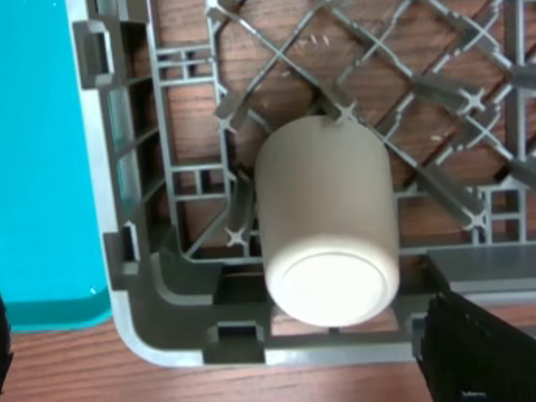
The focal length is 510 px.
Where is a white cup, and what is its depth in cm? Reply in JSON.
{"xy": [326, 228], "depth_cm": 20.8}
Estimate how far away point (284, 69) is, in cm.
30.3
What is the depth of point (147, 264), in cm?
26.4
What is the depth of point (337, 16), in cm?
29.0
